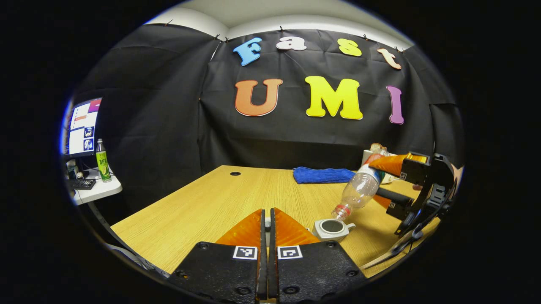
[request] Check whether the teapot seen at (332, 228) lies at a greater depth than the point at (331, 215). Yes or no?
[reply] No.
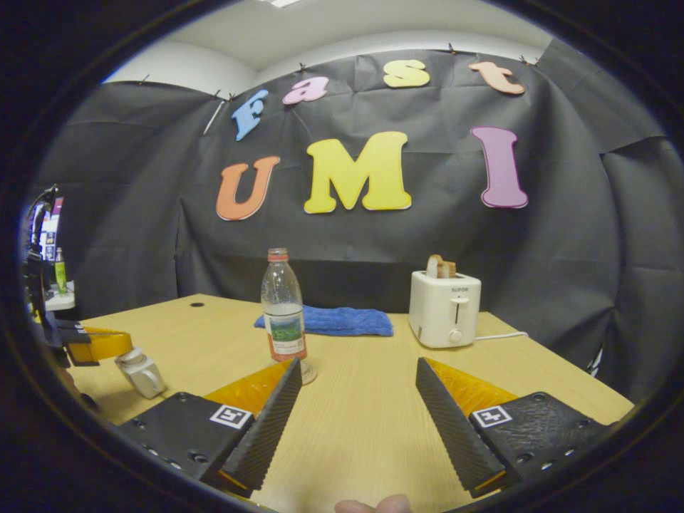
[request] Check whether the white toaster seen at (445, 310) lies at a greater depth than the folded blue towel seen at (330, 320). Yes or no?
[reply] No.
